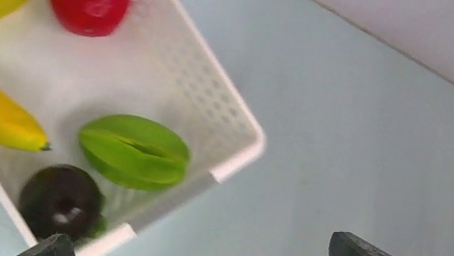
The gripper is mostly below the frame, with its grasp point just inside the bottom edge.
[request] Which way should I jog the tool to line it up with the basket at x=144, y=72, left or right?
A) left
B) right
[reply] A)
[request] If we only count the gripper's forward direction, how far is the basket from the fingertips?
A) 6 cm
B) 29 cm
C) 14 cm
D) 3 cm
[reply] B)
